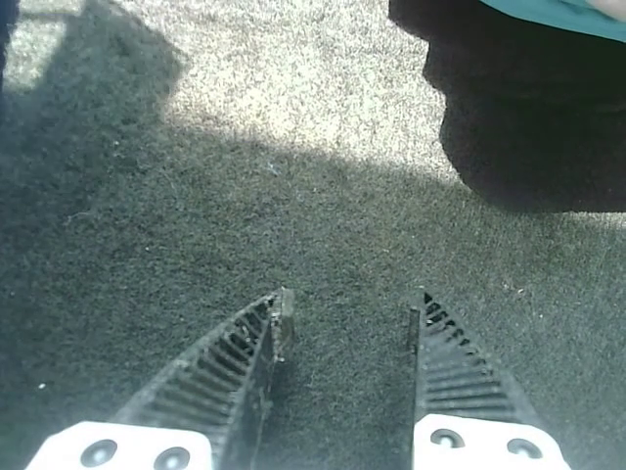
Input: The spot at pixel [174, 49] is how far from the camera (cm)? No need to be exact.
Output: approx. 16cm
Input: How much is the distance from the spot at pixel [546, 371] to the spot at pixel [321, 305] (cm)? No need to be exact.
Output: approx. 9cm
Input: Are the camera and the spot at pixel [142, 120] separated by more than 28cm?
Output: no
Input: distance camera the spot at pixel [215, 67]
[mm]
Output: approx. 161mm
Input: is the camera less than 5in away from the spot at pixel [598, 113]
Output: no
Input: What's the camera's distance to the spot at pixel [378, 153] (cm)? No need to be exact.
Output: approx. 17cm
